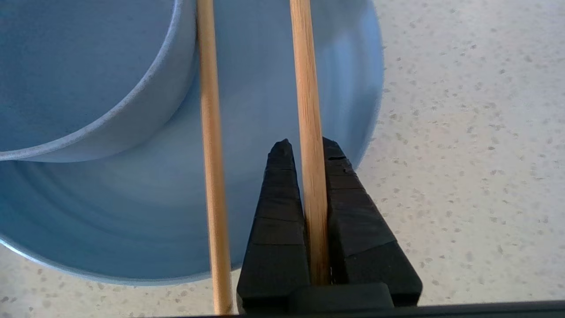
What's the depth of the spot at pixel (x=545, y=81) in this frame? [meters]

Depth: 0.165 m.

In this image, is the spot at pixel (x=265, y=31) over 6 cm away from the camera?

Yes.

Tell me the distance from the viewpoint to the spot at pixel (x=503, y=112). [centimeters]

Approximately 16.2 cm.

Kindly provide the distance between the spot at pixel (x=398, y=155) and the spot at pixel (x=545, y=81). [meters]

approx 0.097 m

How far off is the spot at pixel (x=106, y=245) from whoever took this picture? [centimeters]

13.0 cm from the camera.

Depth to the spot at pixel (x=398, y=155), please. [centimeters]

16.0 cm, roughly.

